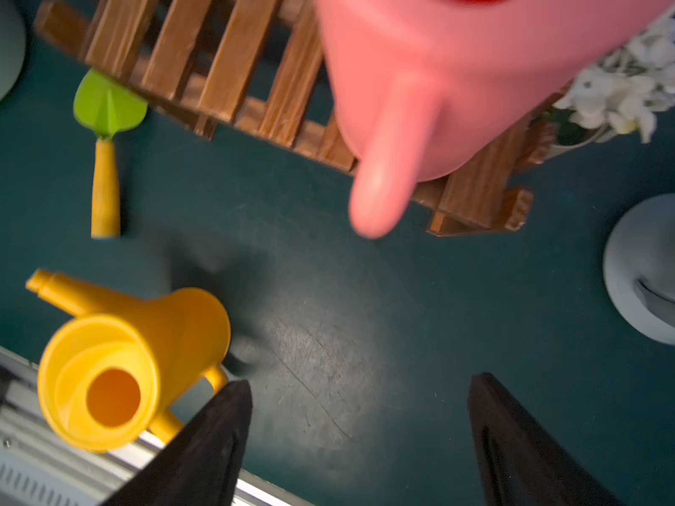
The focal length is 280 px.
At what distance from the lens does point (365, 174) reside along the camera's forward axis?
78 mm

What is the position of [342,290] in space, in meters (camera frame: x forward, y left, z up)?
(0.326, -0.006, -0.040)

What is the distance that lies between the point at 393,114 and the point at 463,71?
18mm

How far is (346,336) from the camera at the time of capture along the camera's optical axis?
0.33m

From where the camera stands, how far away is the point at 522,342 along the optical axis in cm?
31.1

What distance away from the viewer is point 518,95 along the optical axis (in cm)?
7.1

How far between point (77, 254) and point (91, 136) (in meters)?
0.13

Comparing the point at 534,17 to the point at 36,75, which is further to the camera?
the point at 36,75

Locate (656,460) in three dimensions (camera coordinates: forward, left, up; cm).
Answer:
(30.1, -34.3, -20.8)

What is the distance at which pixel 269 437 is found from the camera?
33.4 cm

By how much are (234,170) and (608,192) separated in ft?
1.38

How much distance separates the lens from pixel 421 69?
0.07 meters

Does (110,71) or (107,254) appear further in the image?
(107,254)

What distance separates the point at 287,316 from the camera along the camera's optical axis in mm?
331

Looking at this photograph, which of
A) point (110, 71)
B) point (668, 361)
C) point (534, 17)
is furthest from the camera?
point (668, 361)

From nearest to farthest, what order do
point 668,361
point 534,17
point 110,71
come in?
point 534,17 → point 110,71 → point 668,361

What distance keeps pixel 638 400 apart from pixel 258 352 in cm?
41.9

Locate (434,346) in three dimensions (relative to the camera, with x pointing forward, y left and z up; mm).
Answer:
(318, -109, -97)

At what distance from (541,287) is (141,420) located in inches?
15.30

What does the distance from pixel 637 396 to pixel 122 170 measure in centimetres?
62.9

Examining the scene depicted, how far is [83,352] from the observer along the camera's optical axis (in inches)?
8.80

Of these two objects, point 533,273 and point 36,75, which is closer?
point 533,273

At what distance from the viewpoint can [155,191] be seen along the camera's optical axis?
0.34m
